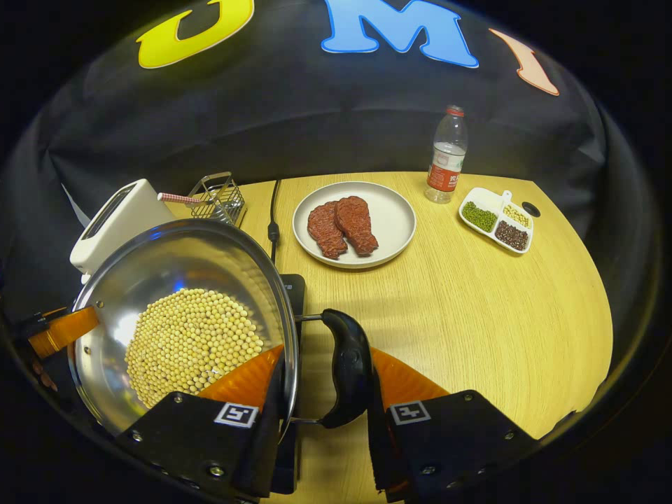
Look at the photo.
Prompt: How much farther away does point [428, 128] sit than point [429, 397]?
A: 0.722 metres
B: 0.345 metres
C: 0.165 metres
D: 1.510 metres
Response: B

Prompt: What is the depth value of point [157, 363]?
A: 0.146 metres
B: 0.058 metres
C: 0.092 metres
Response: A

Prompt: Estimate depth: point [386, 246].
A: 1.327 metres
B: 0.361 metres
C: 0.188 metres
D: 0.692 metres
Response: B

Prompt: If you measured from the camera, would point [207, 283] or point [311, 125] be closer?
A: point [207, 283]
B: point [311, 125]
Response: A

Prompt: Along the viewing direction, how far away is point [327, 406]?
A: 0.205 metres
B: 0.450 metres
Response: A

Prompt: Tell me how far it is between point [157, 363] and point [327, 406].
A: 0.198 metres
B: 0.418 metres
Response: A

